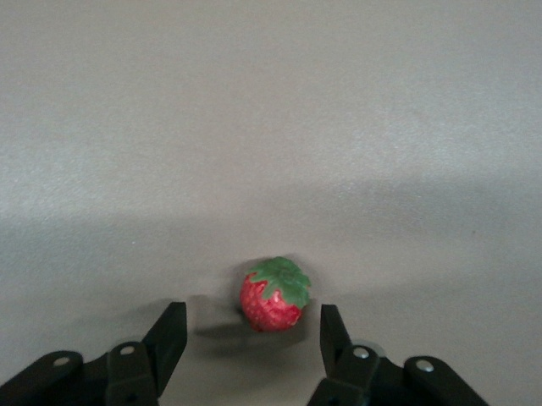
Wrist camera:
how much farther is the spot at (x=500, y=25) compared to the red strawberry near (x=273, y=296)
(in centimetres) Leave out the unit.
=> 2.6
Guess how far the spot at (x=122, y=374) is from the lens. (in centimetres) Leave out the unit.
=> 9.6
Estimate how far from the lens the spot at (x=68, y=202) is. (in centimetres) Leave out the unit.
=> 15.7
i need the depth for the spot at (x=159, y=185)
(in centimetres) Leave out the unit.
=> 15.9
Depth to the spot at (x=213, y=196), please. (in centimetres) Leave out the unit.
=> 16.1
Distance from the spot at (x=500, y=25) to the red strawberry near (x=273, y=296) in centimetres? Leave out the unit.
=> 17.8
